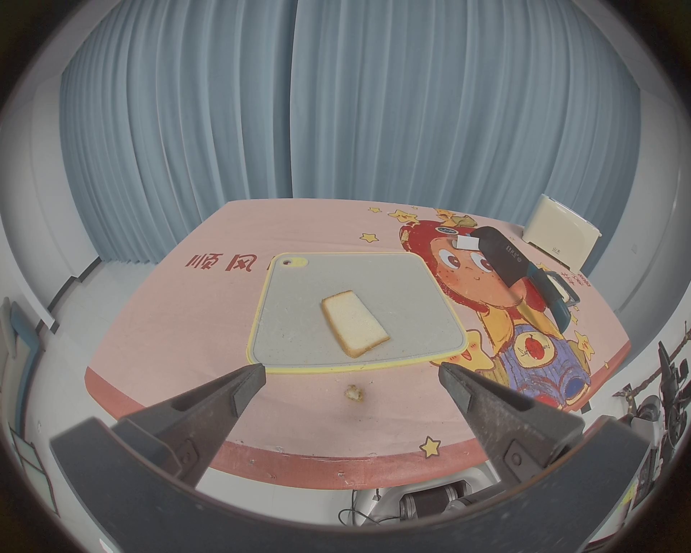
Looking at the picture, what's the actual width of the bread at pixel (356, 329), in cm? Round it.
around 5 cm
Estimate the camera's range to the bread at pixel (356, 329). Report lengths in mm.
around 199 mm
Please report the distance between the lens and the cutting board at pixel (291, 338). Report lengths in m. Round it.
around 0.20 m
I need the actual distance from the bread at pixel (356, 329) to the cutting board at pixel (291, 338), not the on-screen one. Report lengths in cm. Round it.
around 7 cm
